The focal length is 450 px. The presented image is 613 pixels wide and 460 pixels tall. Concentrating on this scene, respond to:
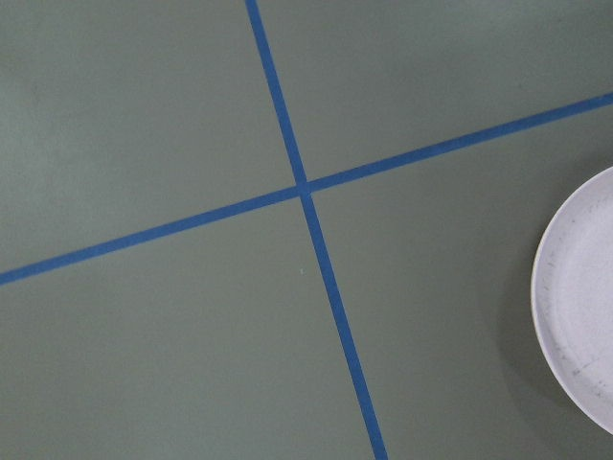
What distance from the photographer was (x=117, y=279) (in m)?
0.38

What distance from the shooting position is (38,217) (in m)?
0.39

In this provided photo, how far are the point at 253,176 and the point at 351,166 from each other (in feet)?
0.28

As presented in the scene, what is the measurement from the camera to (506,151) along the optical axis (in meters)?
0.38

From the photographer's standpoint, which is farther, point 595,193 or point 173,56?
point 173,56

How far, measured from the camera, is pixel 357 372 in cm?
36.6

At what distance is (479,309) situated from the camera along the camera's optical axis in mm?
368

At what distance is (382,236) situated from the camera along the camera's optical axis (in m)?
0.38

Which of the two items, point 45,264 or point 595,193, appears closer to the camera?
point 595,193

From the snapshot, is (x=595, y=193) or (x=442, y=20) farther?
(x=442, y=20)

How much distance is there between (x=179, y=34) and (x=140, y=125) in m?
0.09

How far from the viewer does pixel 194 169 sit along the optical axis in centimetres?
39.1

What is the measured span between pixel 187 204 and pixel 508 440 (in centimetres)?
32.8

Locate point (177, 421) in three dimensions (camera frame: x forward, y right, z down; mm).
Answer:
(368, -107, 156)

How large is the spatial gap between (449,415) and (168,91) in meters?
0.37

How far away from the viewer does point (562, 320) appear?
0.36 meters

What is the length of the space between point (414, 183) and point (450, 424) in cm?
19.9

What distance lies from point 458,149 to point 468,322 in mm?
146

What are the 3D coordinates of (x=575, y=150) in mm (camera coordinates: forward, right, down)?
(380, 229, -70)

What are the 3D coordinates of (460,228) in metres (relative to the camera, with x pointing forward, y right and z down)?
(0.376, 0.129, -0.003)

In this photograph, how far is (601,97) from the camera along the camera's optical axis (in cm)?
38.4
